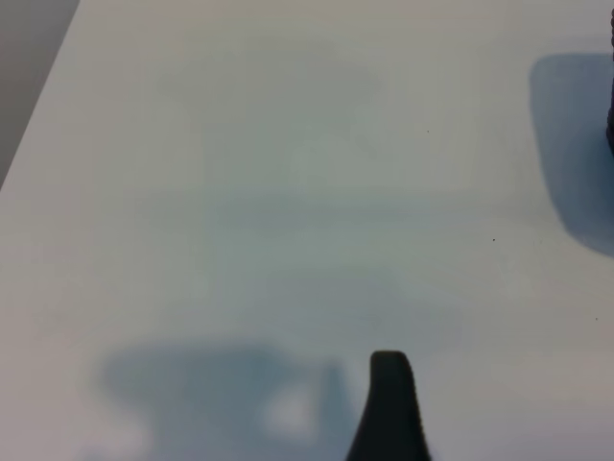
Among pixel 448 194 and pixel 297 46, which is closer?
pixel 448 194

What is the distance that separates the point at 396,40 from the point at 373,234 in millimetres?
211

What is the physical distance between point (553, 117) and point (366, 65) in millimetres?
162

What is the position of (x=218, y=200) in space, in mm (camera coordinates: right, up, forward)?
(-70, 13, 365)

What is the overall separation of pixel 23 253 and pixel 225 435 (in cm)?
19.1

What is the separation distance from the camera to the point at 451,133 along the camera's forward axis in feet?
1.304

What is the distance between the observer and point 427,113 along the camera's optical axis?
40.9 centimetres

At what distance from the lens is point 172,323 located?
1.033ft

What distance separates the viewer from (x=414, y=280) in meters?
0.328

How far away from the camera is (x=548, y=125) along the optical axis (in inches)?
15.82

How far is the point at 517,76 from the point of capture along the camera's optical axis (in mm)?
434

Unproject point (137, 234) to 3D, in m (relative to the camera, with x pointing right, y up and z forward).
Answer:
(-0.123, -0.012, 0.350)

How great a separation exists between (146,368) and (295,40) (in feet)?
1.024

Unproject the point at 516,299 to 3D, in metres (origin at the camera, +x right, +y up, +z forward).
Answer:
(0.131, -0.052, 0.320)

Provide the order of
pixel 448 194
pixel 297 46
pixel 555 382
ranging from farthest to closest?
pixel 297 46 → pixel 448 194 → pixel 555 382

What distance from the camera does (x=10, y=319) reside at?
0.318 metres

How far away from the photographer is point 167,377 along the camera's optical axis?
0.296 meters

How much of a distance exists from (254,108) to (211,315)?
7.20 inches

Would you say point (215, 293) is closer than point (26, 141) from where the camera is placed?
Yes

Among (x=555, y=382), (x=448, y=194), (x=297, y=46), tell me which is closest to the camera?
(x=555, y=382)

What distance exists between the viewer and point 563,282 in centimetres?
32.6

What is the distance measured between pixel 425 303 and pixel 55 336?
23.4 cm
